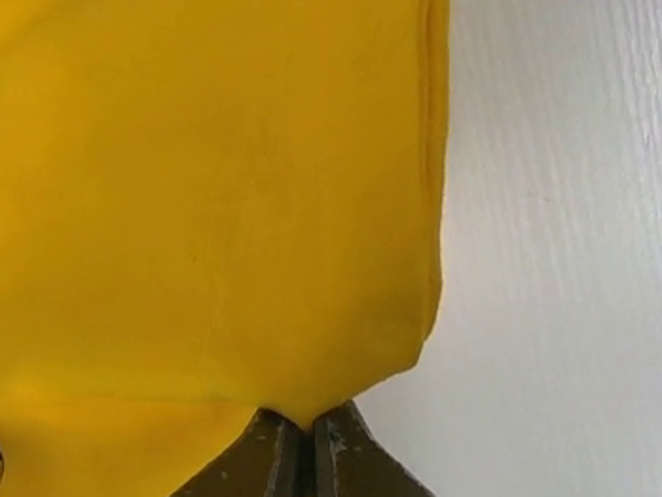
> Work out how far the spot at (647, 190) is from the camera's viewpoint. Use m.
0.222
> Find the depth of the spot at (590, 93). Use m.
0.215
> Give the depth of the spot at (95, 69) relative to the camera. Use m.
0.239
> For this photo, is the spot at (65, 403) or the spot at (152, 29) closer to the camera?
spot at (152, 29)
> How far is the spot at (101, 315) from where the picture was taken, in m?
0.267
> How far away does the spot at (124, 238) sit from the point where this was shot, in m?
0.256
